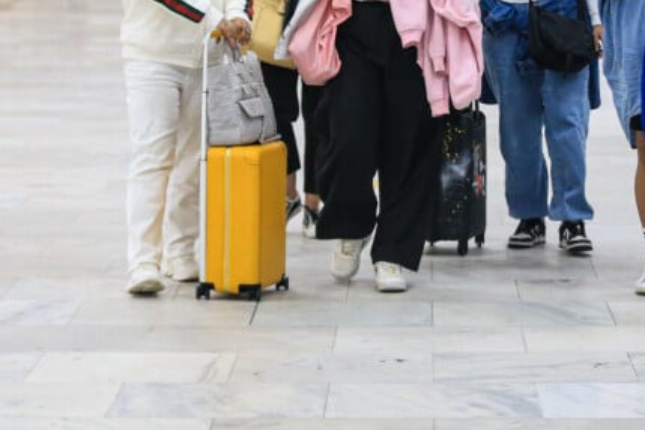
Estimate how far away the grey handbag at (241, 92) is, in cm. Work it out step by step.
Opposite edges: (223, 42), (226, 147)
Real size ~ 35.9 cm
Size in the image = sqrt((226 - 223)**2 + (147 - 42)**2) = 105 px
Focal length ~ 2020 px
Depth = focal length * real size / size in the image = 2020 * 35.9 / 105 = 690.6 cm
